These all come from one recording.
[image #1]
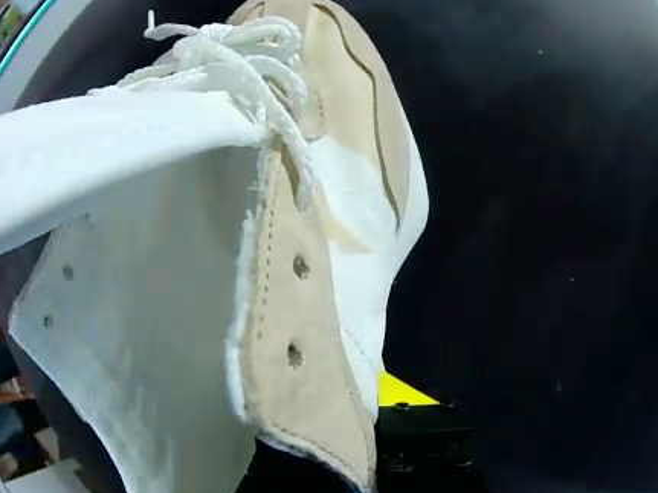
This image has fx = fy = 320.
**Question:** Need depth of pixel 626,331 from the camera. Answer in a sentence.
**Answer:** It's roughly 15.5 centimeters from the lens.

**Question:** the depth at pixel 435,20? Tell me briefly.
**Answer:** About 22.0 centimeters.

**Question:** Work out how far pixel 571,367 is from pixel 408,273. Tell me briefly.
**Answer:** Approximately 13.6 centimeters.

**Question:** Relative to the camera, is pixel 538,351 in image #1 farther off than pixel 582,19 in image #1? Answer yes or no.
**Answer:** No

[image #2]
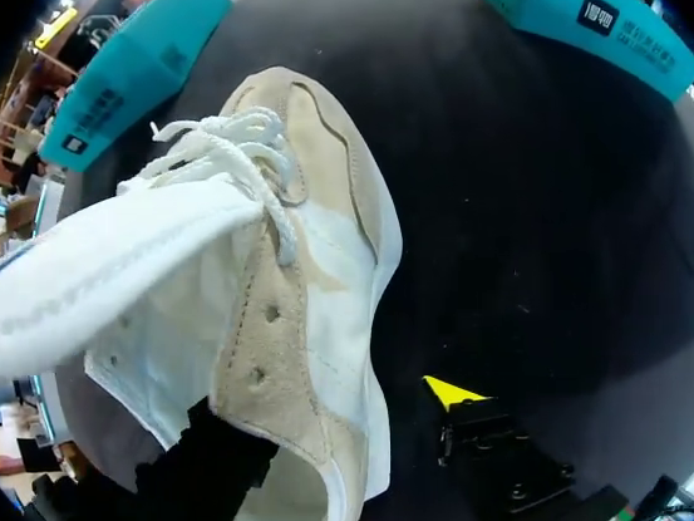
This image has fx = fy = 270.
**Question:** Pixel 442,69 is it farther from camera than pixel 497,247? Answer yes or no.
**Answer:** Yes

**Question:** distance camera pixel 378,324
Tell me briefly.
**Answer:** 15.0 centimeters from the camera.

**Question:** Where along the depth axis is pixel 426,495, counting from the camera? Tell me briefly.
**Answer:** Roughly 12.2 centimeters.

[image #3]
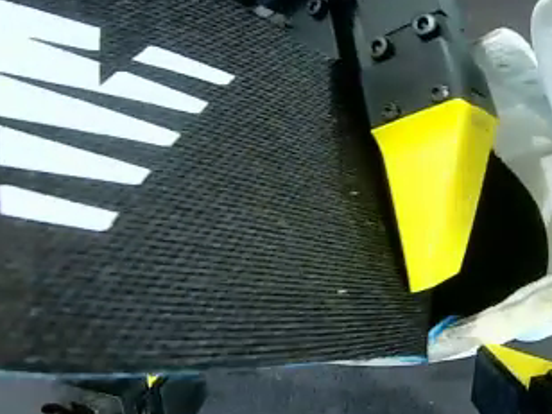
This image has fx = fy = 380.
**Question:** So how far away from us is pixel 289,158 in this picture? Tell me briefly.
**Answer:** Roughly 6.4 centimeters.

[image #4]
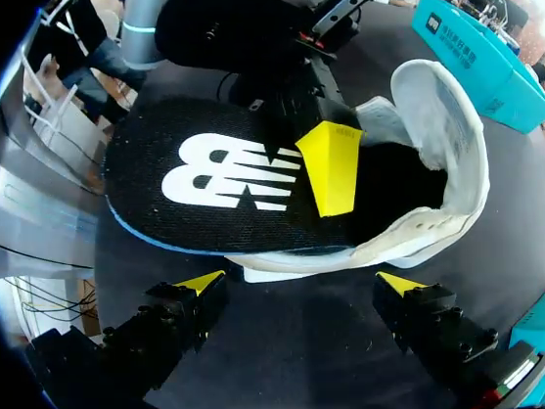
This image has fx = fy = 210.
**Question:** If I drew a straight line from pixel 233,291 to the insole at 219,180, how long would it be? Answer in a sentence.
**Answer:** It comes to 14.9 centimeters.

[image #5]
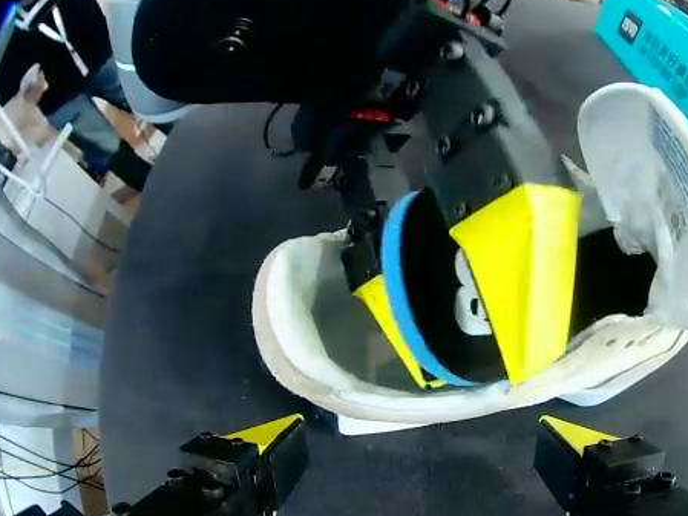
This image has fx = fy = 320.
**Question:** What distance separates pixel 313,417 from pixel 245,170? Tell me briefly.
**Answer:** 21.6 centimeters or so.

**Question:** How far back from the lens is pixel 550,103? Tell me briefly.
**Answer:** Depth: 26.6 centimeters.

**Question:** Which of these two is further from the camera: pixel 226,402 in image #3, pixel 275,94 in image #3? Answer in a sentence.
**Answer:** Pixel 226,402 in image #3 is further.

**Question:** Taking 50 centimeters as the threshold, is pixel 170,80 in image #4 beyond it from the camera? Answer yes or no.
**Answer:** No

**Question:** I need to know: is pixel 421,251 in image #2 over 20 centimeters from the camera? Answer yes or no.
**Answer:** No

